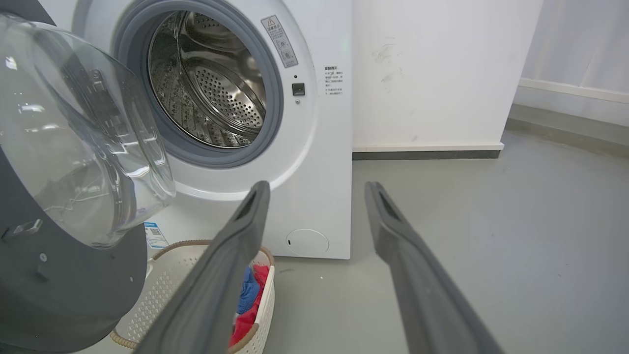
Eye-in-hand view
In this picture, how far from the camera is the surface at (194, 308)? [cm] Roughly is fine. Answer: Approximately 6 cm.
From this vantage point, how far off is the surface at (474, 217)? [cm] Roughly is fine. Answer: Roughly 79 cm from the viewpoint.
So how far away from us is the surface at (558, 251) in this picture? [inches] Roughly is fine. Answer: The surface at (558, 251) sits about 25 in away.
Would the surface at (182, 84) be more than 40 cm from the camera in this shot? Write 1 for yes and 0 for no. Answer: 1
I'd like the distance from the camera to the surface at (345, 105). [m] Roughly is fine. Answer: The depth is 0.42 m.
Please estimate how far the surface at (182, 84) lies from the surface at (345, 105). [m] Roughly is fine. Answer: Approximately 0.65 m.
